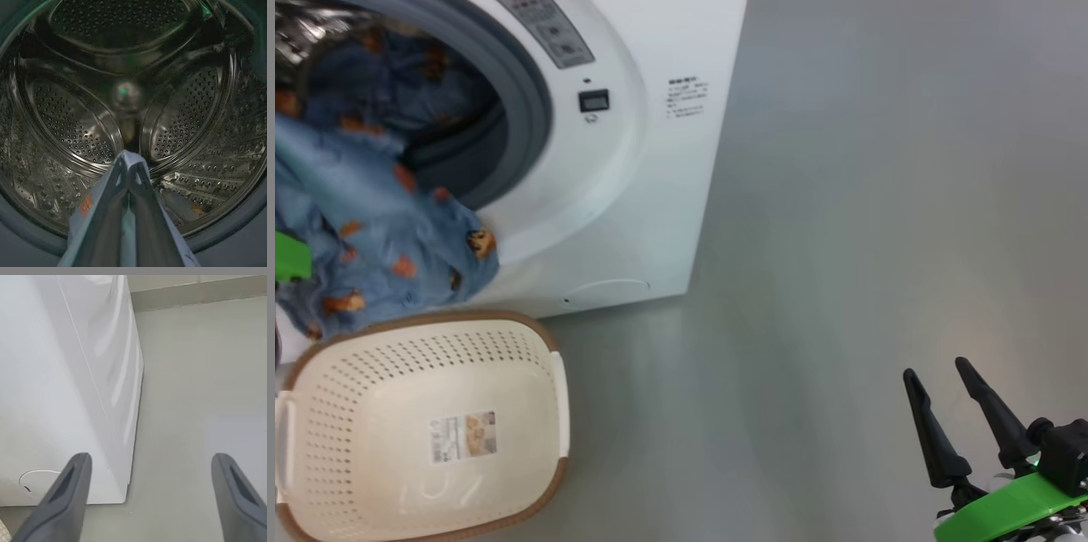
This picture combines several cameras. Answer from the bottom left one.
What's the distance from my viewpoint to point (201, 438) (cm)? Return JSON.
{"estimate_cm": 60.9}

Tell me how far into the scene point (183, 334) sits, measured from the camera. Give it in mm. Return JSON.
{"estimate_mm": 913}

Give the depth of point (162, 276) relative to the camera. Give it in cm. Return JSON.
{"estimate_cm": 106.0}

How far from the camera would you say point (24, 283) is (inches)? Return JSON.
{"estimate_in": 10.4}

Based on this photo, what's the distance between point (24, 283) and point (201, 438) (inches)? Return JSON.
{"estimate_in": 17.6}

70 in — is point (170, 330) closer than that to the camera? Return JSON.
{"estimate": true}

